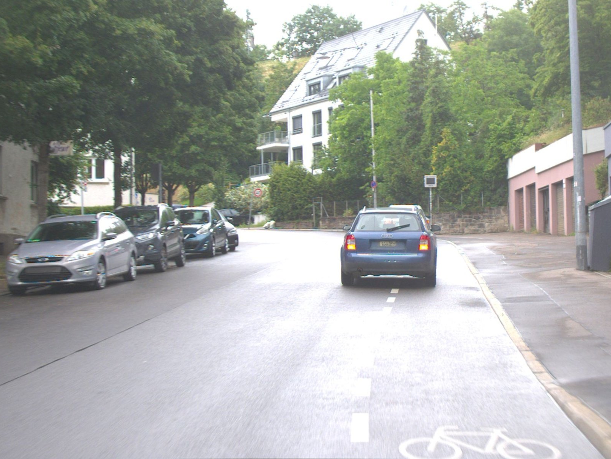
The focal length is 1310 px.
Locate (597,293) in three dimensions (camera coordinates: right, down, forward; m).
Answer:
(4.66, 1.01, 21.01)

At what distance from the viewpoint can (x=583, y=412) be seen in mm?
9404

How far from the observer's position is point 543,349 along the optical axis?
1426 centimetres

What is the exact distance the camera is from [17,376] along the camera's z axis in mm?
11587

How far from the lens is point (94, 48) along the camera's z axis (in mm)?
29173

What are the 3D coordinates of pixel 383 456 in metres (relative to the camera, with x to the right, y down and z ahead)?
(0.49, 1.41, 8.25)

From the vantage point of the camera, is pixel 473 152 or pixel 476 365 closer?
pixel 476 365

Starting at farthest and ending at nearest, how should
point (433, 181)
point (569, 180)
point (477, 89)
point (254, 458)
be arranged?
point (477, 89) → point (433, 181) → point (569, 180) → point (254, 458)

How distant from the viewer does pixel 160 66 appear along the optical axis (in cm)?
3459

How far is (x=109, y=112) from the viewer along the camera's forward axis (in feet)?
107

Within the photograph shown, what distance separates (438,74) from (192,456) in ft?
228

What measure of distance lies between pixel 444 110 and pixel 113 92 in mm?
41687

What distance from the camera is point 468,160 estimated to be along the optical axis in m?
70.0

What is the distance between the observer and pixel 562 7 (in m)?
59.1

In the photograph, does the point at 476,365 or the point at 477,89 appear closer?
the point at 476,365

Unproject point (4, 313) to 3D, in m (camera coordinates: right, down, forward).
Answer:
(-4.62, 1.28, 19.98)

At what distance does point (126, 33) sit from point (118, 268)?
635 centimetres

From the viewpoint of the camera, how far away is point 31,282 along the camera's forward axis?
2460cm

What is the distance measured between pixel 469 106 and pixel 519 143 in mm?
8912

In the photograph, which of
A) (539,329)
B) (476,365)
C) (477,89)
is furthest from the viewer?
(477,89)

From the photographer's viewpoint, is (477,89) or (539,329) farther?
(477,89)

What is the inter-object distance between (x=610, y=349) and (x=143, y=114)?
26.5 m

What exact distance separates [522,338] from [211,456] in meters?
7.81
